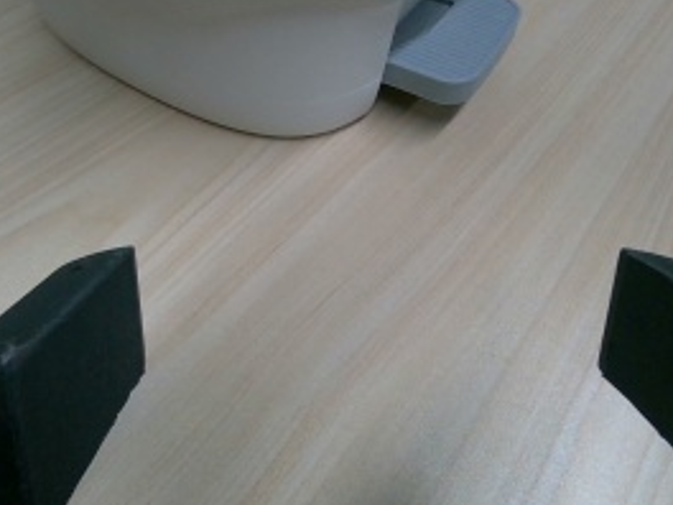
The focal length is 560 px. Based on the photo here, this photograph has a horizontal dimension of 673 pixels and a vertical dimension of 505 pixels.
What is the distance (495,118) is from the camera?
0.782 feet

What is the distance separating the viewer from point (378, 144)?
22.4 cm

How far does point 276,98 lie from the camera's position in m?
0.197

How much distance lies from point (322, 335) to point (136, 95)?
130mm

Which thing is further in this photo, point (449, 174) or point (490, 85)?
point (490, 85)

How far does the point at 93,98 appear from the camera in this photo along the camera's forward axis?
222mm

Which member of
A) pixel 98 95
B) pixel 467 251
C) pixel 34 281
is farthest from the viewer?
pixel 98 95

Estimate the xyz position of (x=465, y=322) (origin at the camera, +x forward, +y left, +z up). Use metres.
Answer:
(0.183, -0.042, -0.023)

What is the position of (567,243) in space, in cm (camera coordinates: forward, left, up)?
(20.4, -8.4, 0.3)

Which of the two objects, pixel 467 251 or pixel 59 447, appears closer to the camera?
pixel 59 447

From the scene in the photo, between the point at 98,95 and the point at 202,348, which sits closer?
the point at 202,348

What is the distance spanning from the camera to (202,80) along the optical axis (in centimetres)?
19.7

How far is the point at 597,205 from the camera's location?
8.49 inches

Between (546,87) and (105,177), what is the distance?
0.194 metres

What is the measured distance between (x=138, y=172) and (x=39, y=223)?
0.126 feet

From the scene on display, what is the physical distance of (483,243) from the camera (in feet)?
0.659

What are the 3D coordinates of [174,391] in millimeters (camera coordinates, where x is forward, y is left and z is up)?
(162, 47, -41)

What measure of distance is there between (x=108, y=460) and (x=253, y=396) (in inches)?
1.67

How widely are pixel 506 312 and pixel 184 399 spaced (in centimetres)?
10.6

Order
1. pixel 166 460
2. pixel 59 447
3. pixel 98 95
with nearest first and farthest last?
pixel 59 447 → pixel 166 460 → pixel 98 95

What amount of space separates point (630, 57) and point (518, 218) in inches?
5.07

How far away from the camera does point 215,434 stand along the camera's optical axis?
6.16 inches

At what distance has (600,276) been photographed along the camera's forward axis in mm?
197
